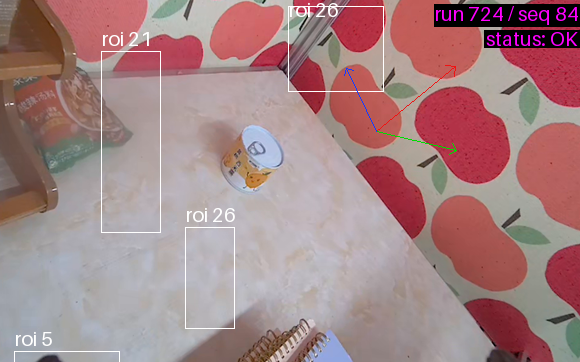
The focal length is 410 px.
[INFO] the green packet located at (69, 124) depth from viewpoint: 0.451 m
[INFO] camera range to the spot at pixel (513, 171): 0.767 m
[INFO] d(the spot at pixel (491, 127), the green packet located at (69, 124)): 0.699 m
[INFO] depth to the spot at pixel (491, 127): 0.770 m
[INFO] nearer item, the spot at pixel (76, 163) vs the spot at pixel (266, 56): the spot at pixel (76, 163)
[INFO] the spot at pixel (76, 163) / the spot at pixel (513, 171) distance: 0.718 m
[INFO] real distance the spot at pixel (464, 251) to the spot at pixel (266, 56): 0.559 m
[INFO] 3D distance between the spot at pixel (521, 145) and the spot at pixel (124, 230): 0.672 m
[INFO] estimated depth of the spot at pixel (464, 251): 0.849 m
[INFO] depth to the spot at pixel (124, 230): 0.455 m
